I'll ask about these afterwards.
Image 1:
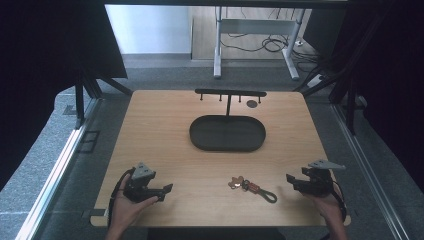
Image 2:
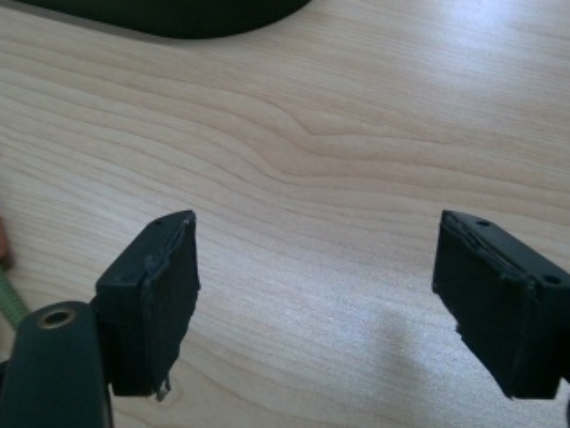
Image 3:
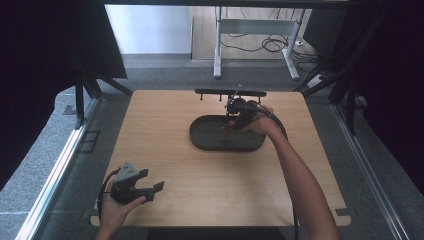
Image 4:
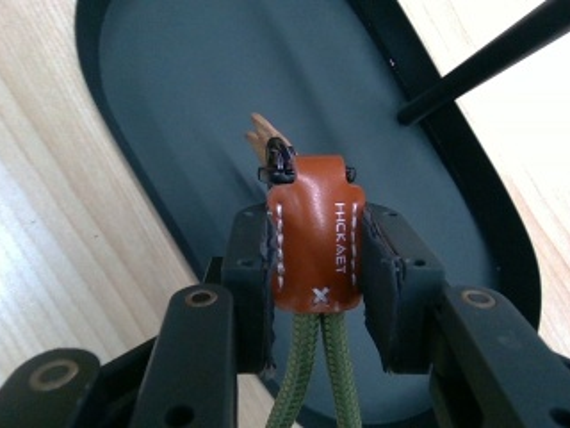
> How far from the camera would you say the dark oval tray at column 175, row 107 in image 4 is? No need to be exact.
0.21 m
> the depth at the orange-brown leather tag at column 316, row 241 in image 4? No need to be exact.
0.09 m
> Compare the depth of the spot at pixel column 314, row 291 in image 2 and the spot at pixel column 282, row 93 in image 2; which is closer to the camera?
The spot at pixel column 314, row 291 in image 2
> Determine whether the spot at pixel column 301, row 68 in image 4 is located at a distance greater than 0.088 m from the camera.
Yes
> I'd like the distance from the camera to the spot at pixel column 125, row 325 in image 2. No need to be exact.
0.07 m
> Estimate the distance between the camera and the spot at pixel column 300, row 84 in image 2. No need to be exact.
0.19 m
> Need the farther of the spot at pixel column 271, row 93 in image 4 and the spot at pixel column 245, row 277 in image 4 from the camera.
The spot at pixel column 271, row 93 in image 4
